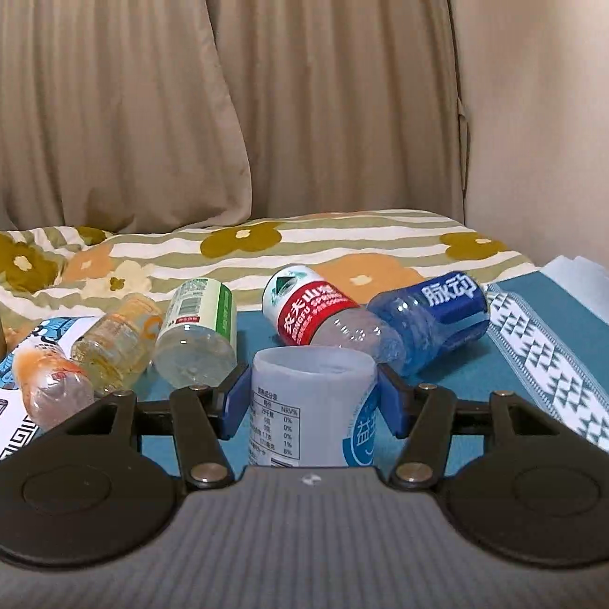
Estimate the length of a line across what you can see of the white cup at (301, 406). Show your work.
Physical span ≈ 4.5 cm
Edge pixels: (251, 404), (376, 409)
Span in pixels = √((376 − 251)² + (409 − 404)²) = 125 px
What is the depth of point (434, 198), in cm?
141.0
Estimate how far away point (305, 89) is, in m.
1.220
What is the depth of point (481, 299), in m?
0.244
